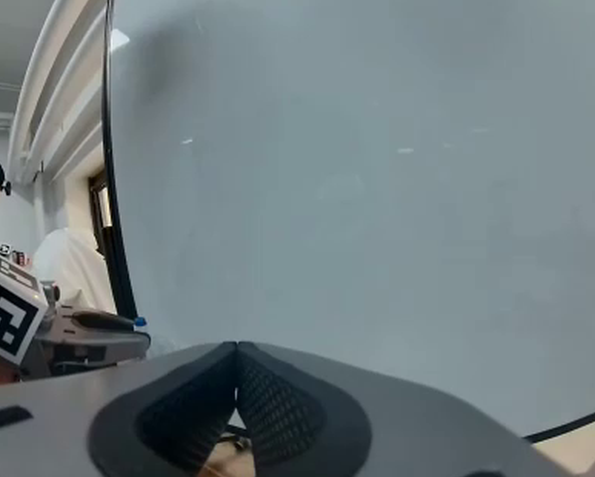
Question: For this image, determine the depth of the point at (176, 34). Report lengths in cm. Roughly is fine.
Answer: Roughly 21 cm.

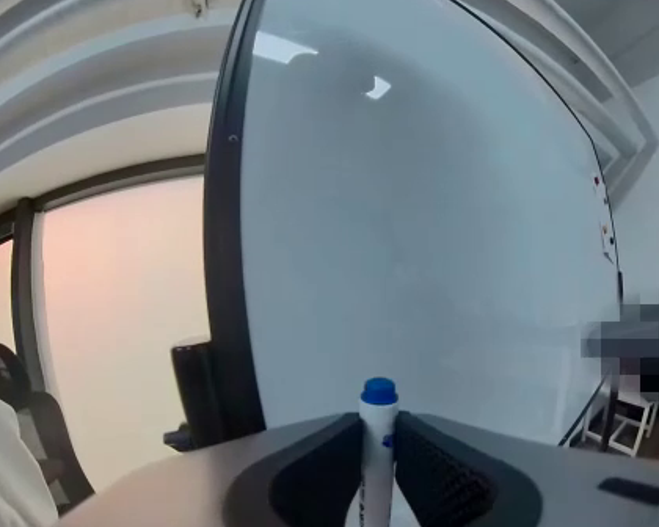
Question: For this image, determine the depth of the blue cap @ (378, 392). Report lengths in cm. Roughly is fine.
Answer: Roughly 9 cm.

